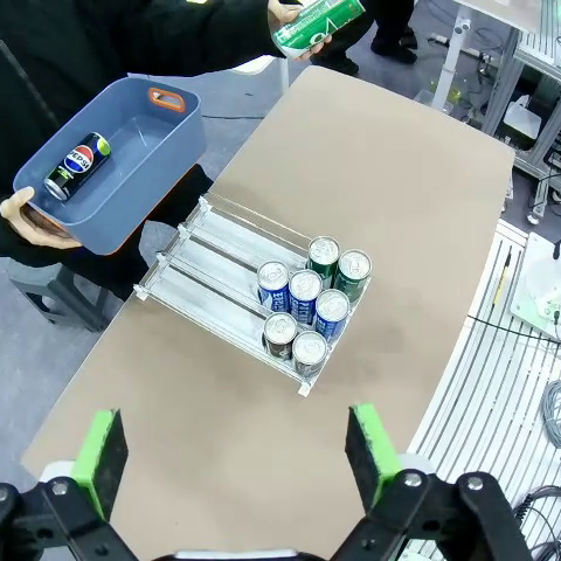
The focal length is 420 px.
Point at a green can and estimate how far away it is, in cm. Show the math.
Location: (355, 265)
Opposite edges: (337, 267), (366, 281)
Apparent size = √((366 − 337)² + (281 − 267)²) = 32 px
Real size ≈ 5.1 cm
Depth = focal length × real size ÷ apparent size = 420 × 5.1 ÷ 32 = 66.9 cm
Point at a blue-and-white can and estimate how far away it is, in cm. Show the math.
Location: (332, 304)
Opposite edges: (316, 313), (346, 318)
Apparent size = √((346 − 316)² + (318 − 313)²) = 30 px
Real size ≈ 4.7 cm
Depth = focal length × real size ÷ apparent size = 420 × 4.7 ÷ 30 = 65.8 cm
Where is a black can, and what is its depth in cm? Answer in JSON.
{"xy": [90, 152], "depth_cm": 63.7}
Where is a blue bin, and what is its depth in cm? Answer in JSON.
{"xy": [150, 122], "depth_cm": 72.1}
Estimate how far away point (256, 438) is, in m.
0.69
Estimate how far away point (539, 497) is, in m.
0.66
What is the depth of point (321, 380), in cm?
71.4
